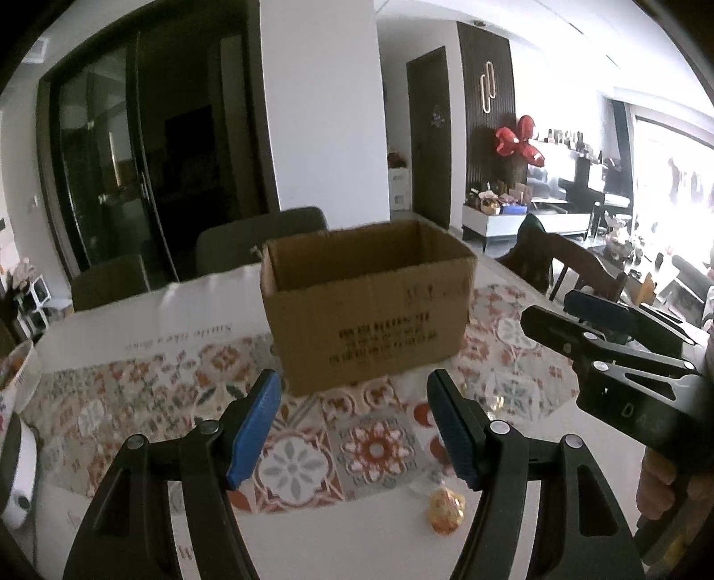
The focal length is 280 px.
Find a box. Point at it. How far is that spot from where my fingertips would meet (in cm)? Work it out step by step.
Where the fingertips would meet: pixel (353, 375), depth ≈ 13.1 cm
Box: pixel (370, 307), depth ≈ 27.5 cm
Forward = object depth - fingertip depth = 27.5 - 13.1 = 14.4 cm
Right of the fingertips ≈ 1.7 cm
Down from the fingertips ≈ -3.1 cm
Distance = √(forward² + right² + down²) = √(14.4² + 1.7² + (-3.1)²) = 14.8 cm
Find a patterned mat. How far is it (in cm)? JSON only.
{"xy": [133, 393], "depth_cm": 32.5}
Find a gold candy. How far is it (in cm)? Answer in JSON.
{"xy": [446, 515], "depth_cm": 17.6}
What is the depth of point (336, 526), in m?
0.191
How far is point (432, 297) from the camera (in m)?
0.287
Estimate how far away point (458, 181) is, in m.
2.417
